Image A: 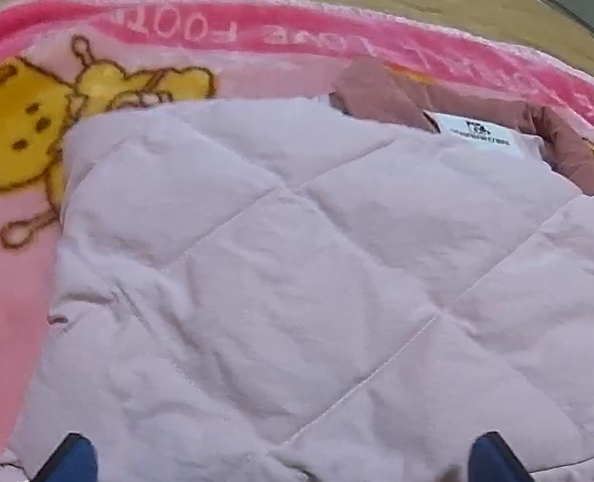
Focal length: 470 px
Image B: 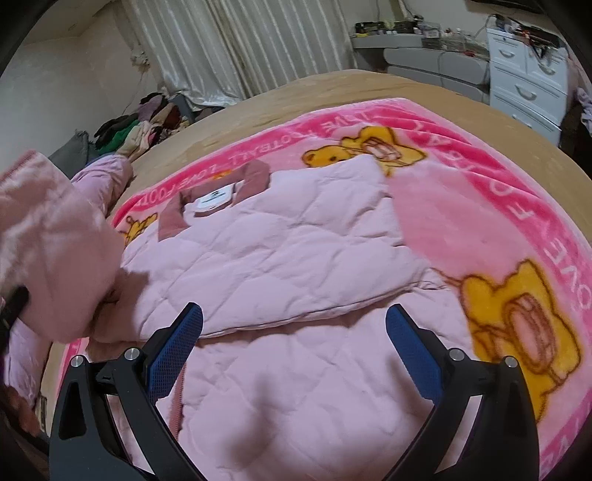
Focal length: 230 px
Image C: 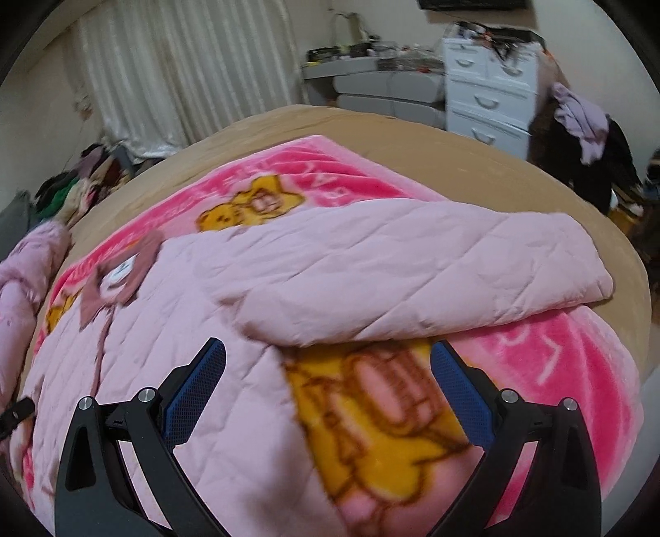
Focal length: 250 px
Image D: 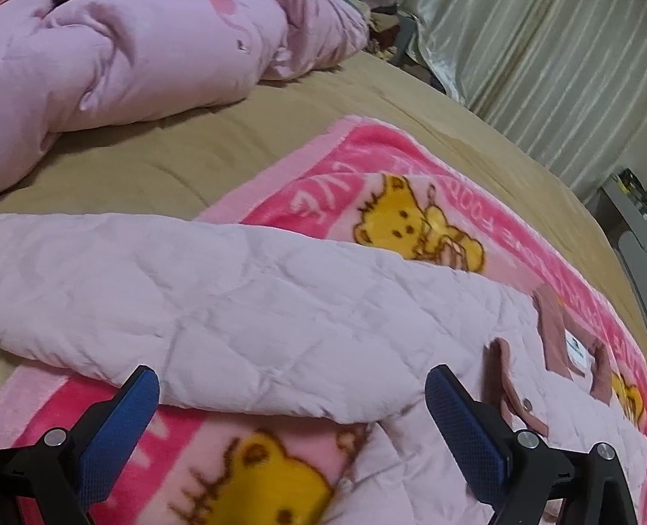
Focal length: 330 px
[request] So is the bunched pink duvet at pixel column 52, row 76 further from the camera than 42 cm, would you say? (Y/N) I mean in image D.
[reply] N
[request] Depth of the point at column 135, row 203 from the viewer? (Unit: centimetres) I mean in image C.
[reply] Roughly 75.9 cm.
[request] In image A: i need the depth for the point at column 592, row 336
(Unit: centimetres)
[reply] About 14.9 cm.
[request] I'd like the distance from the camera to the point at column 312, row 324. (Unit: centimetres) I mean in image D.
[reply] 22.6 cm.
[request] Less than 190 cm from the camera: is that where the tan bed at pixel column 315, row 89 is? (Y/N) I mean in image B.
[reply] Y
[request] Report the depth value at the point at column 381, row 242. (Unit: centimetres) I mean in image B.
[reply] 19.6 cm from the camera.
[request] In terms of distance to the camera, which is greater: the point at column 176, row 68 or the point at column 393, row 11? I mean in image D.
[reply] The point at column 393, row 11 is the more distant one.
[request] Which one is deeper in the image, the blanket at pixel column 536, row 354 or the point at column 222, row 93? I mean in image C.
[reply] The point at column 222, row 93 is the more distant one.
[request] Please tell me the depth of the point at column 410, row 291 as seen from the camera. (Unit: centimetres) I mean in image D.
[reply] The point at column 410, row 291 sits about 29.6 cm away.
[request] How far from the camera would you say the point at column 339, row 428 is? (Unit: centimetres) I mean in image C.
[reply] Around 16.6 cm.
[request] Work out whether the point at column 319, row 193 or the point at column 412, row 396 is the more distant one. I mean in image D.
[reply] The farther one is the point at column 319, row 193.
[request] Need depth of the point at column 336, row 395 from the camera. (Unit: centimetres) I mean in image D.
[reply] Roughly 19.1 cm from the viewpoint.
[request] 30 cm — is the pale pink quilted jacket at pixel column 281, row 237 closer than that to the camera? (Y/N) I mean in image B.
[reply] Y
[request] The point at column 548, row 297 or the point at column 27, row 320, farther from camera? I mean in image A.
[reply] That's the point at column 27, row 320.
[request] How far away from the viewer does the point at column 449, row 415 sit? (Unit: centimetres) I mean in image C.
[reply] 15.1 cm.
